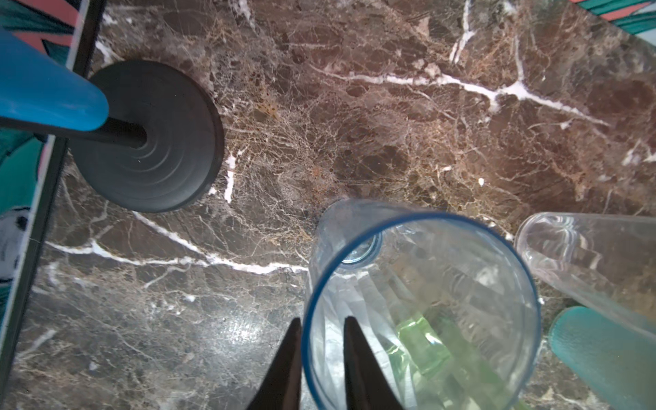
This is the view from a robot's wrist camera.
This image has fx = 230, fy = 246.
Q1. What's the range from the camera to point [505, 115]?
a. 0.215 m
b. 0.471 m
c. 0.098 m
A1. a

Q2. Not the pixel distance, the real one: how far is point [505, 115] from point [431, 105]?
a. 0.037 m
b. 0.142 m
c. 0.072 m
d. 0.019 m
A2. c

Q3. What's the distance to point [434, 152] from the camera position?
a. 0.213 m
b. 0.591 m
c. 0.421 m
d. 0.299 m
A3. a

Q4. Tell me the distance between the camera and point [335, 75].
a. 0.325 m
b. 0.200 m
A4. b

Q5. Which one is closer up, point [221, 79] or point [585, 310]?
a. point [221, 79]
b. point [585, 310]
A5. a

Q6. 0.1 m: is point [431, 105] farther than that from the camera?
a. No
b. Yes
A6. b

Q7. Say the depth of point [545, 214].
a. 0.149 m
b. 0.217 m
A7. b

